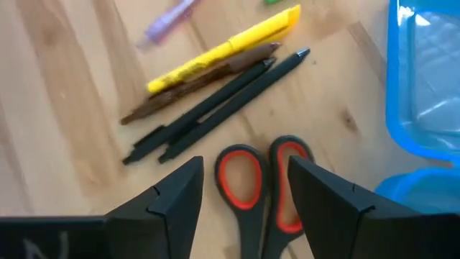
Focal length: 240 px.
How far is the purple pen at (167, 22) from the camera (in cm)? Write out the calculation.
True size ≈ 1.6 cm
Edge pixels: (161, 15), (173, 29)
Size in the image = √((173 − 161)² + (29 − 15)²) = 18 px
Depth = focal length × true size / size in the image = 240 × 1.6 / 18 = 21.3 cm
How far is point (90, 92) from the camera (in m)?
0.197
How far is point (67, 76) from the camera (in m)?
0.201
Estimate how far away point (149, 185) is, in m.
0.182
